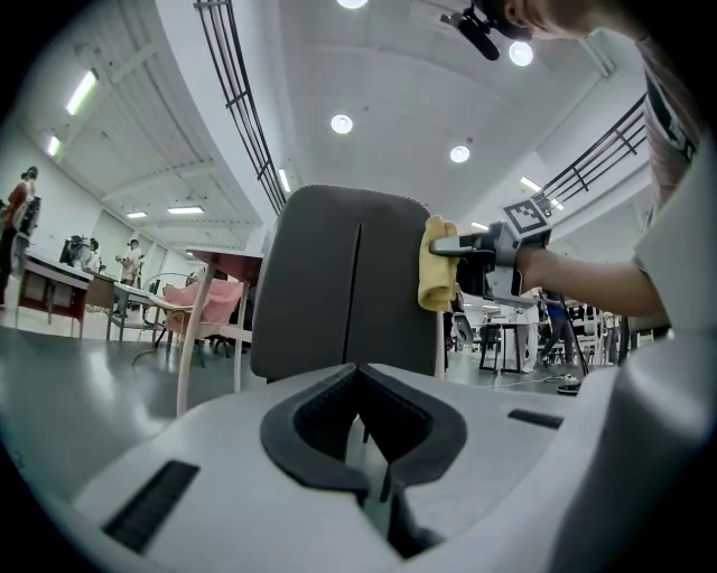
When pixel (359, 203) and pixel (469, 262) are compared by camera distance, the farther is pixel (359, 203).
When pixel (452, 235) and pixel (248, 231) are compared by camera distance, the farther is pixel (248, 231).
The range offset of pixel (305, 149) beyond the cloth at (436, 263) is 403.0 cm.
